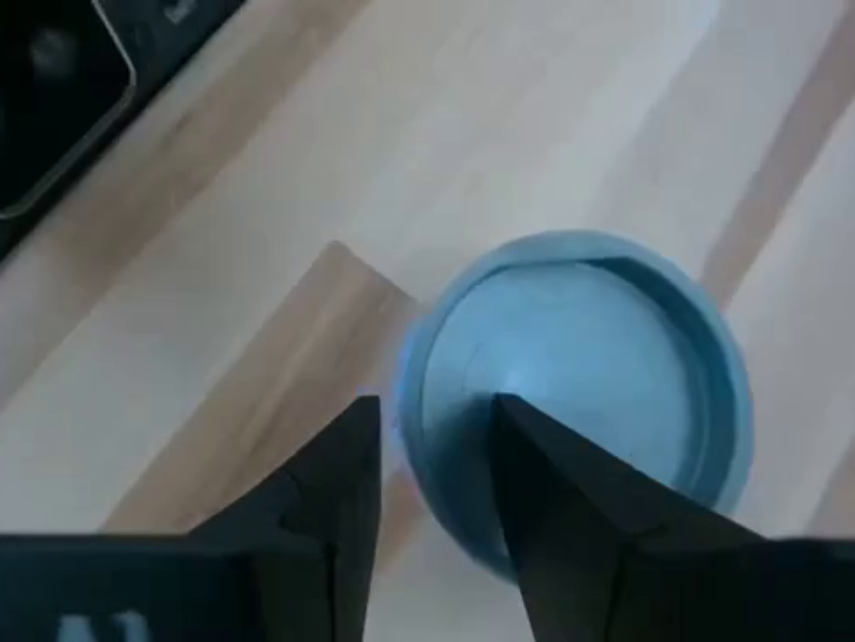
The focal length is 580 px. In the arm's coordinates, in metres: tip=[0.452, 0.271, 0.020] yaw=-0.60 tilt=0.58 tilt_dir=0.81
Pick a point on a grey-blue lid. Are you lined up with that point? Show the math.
Grey-blue lid: pixel (572, 323)
Where the gripper would land: (436, 424)
Offset right in the picture ≈ 0.023 m
Offset up in the picture ≈ 0.017 m
Picture right, in the arm's axes = (cos(yaw), sin(yaw)) = (cos(-0.60), sin(-0.60)) = (0.825, -0.565)
Picture up, in the arm's axes = (-sin(yaw), cos(yaw)) = (0.565, 0.825)
Move = offset right × picture right + offset up × picture up = 0.023 × (0.825, -0.565) + 0.017 × (0.565, 0.825) = (0.029, 0.001) m
New position = tip + move = (0.452, 0.271) + (0.029, 0.001) = (0.481, 0.272) m
Length of the move = √(0.029² + 0.001²) = 0.029 m
Lined up (within 0.02 m)? 0.029 ≥ 0.02, so no
